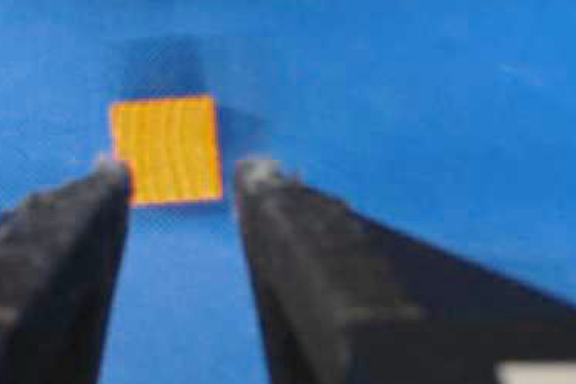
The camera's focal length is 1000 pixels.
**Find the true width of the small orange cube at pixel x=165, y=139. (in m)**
0.024

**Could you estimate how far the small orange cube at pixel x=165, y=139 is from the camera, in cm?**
23.8

